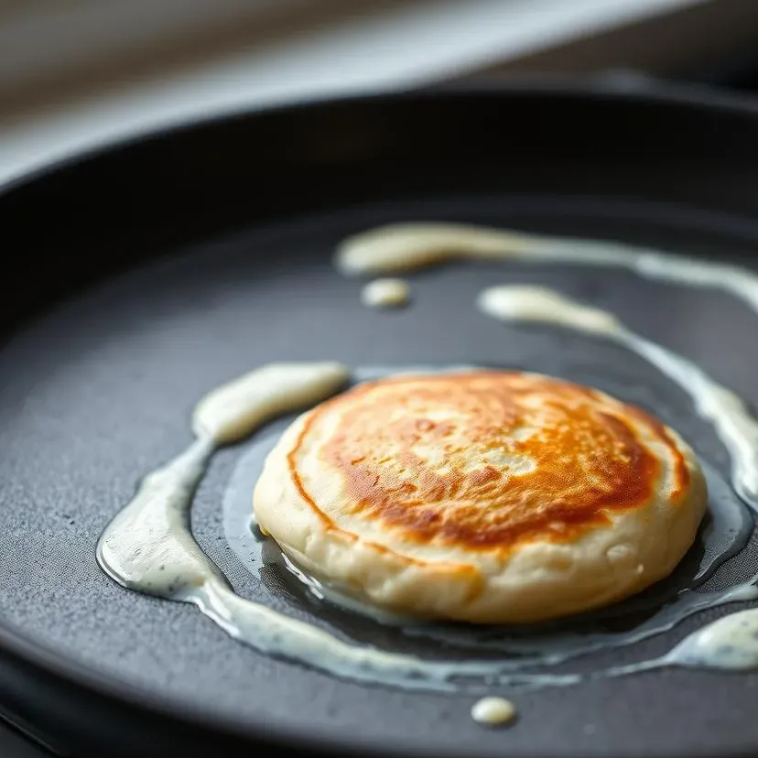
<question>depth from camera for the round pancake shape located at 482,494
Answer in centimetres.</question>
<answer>Around 46.3 centimetres.</answer>
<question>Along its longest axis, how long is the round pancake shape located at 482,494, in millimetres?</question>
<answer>Around 100 millimetres, longest side.</answer>
